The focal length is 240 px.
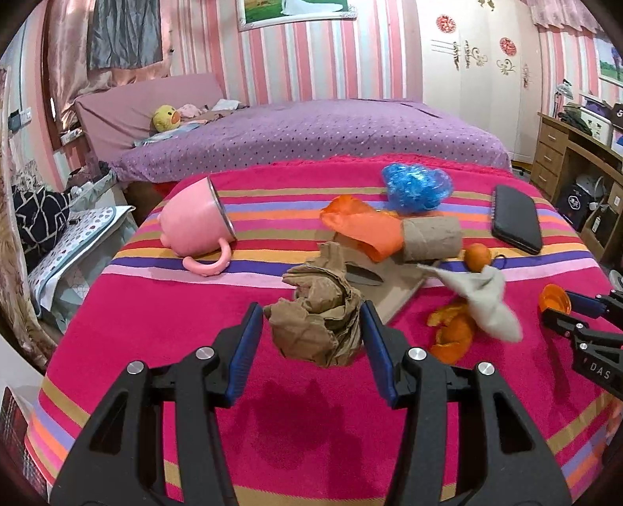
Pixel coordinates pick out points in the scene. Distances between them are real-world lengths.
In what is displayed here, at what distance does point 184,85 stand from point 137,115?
32.20 inches

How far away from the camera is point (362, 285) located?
0.204m

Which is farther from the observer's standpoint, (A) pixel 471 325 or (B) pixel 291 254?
(B) pixel 291 254

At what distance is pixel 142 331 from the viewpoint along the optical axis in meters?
0.173

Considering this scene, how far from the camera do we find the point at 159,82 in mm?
1397

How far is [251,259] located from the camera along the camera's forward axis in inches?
9.62

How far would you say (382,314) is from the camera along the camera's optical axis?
0.178 m

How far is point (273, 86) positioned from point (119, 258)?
287.5cm

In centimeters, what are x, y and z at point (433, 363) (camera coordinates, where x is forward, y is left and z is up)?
(6.8, -4.0, -3.7)

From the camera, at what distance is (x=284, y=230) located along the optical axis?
277 mm

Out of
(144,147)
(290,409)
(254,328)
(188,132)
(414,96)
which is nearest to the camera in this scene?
(254,328)

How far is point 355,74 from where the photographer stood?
2.174 meters

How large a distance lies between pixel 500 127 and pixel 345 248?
279.3 centimetres

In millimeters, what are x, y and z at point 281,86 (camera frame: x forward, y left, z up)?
(2348, 350, 1944)

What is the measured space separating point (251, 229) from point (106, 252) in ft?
1.741

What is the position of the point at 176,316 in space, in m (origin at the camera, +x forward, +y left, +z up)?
(0.189, 0.120, -0.057)

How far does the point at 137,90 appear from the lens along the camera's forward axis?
46.49 inches

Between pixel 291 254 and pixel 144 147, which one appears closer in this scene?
pixel 291 254

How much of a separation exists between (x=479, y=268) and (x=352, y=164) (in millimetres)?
250

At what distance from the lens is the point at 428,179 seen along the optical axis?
25.3 centimetres

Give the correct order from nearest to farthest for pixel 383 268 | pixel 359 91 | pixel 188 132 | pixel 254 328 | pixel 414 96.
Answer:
pixel 254 328, pixel 383 268, pixel 188 132, pixel 414 96, pixel 359 91

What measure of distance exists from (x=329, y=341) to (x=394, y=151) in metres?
0.946

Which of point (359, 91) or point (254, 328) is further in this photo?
point (359, 91)
